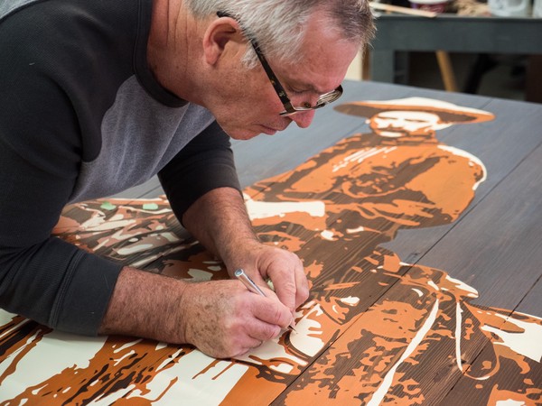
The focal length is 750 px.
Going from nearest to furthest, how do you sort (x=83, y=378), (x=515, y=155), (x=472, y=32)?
(x=83, y=378), (x=515, y=155), (x=472, y=32)

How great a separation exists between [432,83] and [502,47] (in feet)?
5.14

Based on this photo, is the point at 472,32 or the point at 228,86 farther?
the point at 472,32

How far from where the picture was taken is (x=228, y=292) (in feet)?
4.09

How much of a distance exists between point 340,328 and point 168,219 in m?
0.57

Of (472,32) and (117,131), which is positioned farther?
(472,32)

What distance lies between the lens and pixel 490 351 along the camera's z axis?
4.00ft

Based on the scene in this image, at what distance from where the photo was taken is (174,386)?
116 centimetres

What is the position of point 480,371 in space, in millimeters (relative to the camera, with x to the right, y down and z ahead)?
(328, 264, 1171)

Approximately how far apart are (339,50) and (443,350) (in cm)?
52

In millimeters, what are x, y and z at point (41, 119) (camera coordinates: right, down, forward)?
(-348, -127, 1131)

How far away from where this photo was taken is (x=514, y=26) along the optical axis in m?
2.83

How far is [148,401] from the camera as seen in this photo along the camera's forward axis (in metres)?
1.13

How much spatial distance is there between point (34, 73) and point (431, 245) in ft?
2.79

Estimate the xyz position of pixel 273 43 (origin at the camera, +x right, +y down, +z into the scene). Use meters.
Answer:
(0.00, -0.25, 1.16)

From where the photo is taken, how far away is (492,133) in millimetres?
2023

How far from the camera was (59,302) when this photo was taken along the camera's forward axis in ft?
4.03

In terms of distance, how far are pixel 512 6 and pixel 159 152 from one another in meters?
1.94

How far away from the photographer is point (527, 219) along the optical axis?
161 centimetres

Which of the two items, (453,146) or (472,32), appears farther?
(472,32)

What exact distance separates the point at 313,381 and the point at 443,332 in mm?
256

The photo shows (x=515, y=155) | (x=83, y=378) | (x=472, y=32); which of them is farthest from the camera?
(x=472, y=32)

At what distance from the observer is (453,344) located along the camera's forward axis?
1.24 m
